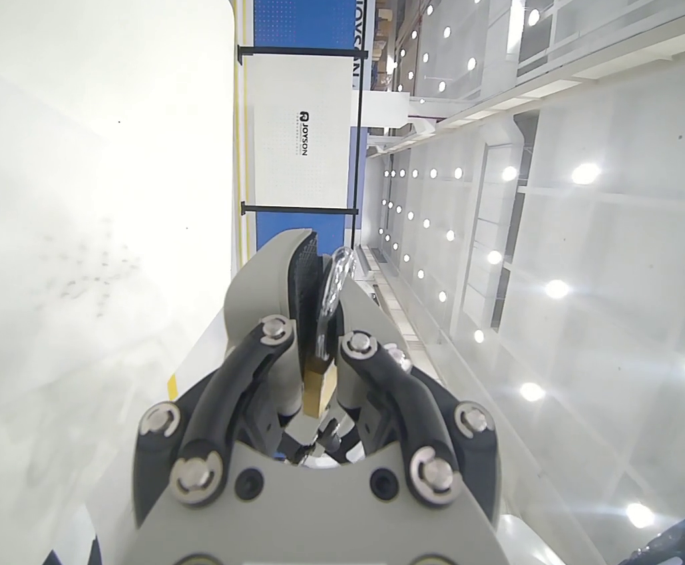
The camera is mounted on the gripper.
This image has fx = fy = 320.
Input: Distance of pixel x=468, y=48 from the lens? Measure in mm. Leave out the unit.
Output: 8660
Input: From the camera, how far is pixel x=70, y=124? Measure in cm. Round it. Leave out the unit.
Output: 22
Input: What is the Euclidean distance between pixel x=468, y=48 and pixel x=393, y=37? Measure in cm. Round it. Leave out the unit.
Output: 308
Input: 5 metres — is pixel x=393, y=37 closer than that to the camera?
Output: No
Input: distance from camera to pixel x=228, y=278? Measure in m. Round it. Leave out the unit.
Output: 0.72
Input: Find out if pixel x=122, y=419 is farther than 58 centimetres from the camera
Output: No
